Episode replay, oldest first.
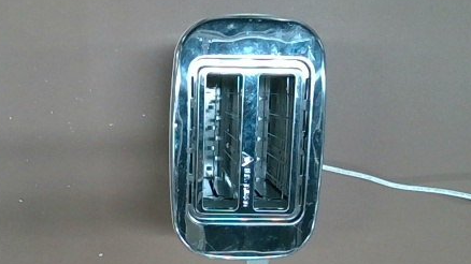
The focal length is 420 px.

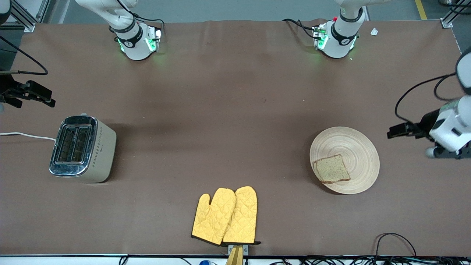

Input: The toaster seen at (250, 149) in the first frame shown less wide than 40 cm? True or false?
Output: True
